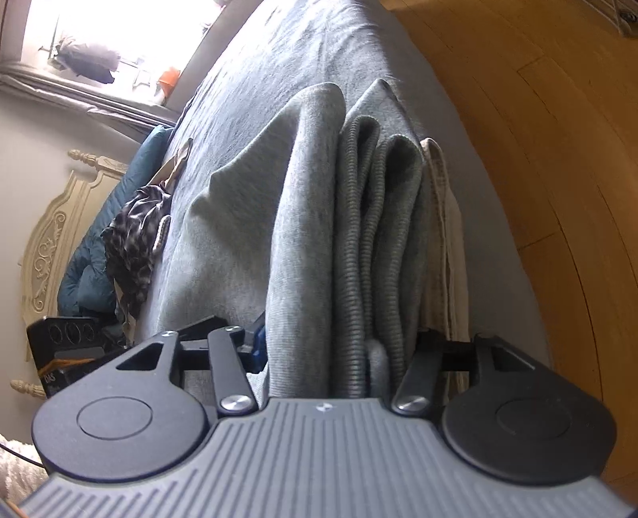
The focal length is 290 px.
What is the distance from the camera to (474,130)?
26.73 inches

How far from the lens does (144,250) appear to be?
87.3 cm

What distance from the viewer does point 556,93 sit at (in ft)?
1.646

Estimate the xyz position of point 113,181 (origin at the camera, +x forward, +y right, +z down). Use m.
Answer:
(1.964, -1.750, -0.532)

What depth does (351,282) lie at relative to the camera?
0.276 ft

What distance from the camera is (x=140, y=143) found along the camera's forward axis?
2.198 meters

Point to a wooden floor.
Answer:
[538,159]

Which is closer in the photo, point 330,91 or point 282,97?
point 330,91

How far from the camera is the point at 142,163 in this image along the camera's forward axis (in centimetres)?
146.8

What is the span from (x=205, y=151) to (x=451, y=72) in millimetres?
768

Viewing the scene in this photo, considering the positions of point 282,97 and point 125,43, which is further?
point 125,43

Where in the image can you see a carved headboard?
(48, 239)

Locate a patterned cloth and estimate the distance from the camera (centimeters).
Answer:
[136, 235], 87.0 centimeters

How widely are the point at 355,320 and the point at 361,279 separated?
0.013 metres

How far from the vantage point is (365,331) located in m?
0.083

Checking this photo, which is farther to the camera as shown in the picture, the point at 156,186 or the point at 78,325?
the point at 78,325

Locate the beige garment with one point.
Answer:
[443,223]

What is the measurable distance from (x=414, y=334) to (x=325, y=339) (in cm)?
3.0

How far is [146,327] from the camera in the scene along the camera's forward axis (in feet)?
2.436

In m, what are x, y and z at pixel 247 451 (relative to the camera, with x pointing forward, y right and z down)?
(0.042, -0.014, 0.037)

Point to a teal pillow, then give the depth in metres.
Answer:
(92,271), 1.281 metres

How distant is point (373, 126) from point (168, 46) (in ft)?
9.836
